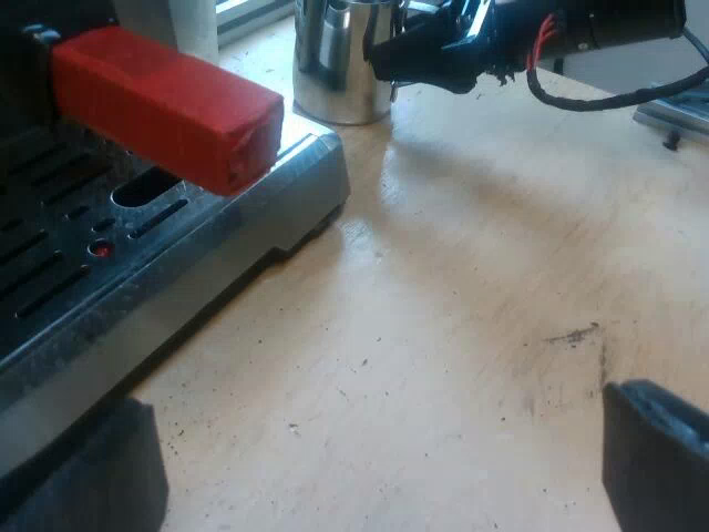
Camera distance of the shiny steel mug at (338, 67)? Roughly 0.475 m from the viewpoint.
Calculate the distance from the point at (688, 99) to the shiny steel mug at (338, 67). approx 0.295 m
Tell me if the point at (610, 234) is nearer to the camera than 0.2 m. no
Looking at this photo, is the point at (237, 161) farther from the camera than the point at (688, 99)? no
Depth of the point at (380, 106) minus depth of the point at (240, 324)? Roughly 0.161 m.
What's the depth of the point at (528, 504) in this frame? I'd say 0.294 m.
Has the point at (191, 303) got more than 0.6 m of space between it and the camera? no
